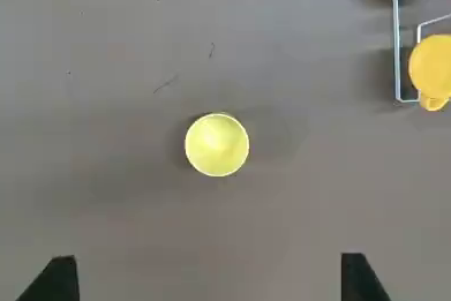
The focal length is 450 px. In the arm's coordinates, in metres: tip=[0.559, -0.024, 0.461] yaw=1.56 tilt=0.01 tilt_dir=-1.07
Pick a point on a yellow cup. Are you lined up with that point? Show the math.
Yellow cup: at (216, 144)
Spot straight below the gripper: (236, 99)
Error right in the picture ≈ -0.027 m
Error up in the picture ≈ -0.058 m
Picture right, in the arm's axes = (cos(yaw), sin(yaw)) = (cos(1.56), sin(1.56)) = (0.011, 1.000)
Picture up, in the arm's axes = (-sin(yaw), cos(yaw)) = (-1.000, 0.011)
Move = error right × picture right + error up × picture up = -0.027 × (0.011, 1.000) + (-0.058) × (-1.000, 0.011) = (0.058, -0.028) m
New position = tip + move = (0.559, -0.024) + (0.058, -0.028) = (0.617, -0.052) m
Distance to move = √(0.058² + (-0.028)²) = 0.064 m
Lined up (within 0.02 m)? 0.064 ≥ 0.02, so no
